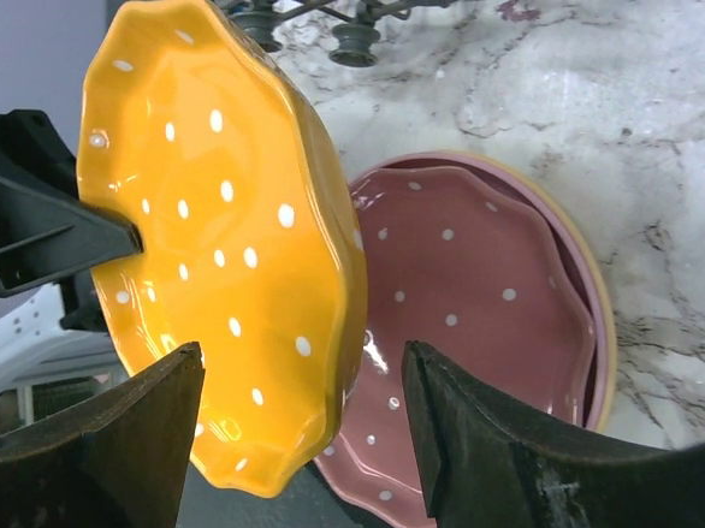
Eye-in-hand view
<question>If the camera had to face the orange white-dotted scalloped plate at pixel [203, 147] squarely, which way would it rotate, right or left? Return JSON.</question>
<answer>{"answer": "left"}</answer>
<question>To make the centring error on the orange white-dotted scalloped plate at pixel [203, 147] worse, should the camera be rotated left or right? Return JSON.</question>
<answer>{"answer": "right"}</answer>
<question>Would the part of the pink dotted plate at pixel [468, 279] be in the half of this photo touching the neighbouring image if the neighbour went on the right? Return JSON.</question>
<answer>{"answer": "yes"}</answer>
